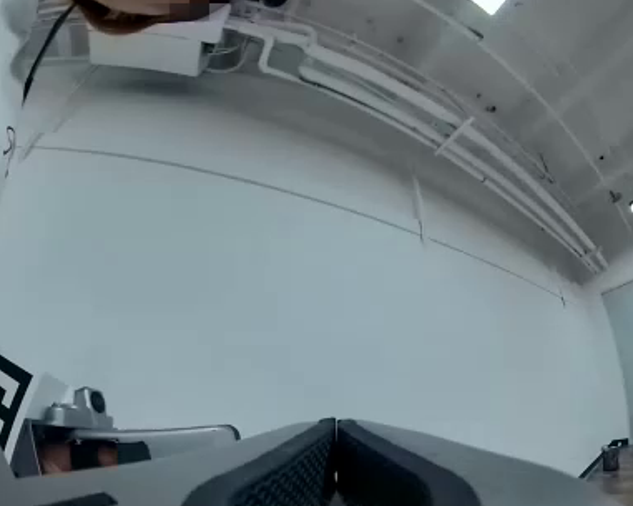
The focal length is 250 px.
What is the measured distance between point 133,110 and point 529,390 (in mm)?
3383

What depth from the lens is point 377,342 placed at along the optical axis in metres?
1.091

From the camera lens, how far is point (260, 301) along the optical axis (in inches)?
40.47

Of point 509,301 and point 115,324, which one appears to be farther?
point 509,301

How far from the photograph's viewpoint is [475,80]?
1.950m

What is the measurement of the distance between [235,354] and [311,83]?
1614mm

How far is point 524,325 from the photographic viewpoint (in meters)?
1.557

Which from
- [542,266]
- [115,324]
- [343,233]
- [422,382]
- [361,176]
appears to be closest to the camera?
[115,324]

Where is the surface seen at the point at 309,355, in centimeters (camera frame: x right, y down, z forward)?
(-3.1, 41.9, 96.4)

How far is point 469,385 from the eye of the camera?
111.6cm

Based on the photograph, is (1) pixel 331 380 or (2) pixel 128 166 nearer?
(1) pixel 331 380

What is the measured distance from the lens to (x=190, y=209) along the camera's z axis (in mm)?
1167

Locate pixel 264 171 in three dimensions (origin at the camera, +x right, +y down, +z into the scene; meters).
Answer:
(-0.303, -0.482, 1.465)

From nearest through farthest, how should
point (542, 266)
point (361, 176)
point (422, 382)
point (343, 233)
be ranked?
1. point (422, 382)
2. point (343, 233)
3. point (361, 176)
4. point (542, 266)

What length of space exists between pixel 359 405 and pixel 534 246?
2.889 metres

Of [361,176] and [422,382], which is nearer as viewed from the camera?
[422,382]

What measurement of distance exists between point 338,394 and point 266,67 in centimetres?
186.8

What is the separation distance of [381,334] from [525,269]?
6.443 ft

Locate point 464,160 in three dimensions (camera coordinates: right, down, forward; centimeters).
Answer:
(111.2, -74.8, 172.6)

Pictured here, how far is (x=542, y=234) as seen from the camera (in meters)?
2.667

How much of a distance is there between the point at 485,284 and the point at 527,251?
1.224 metres

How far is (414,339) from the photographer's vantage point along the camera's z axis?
3.824 ft

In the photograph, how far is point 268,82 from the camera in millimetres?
2103
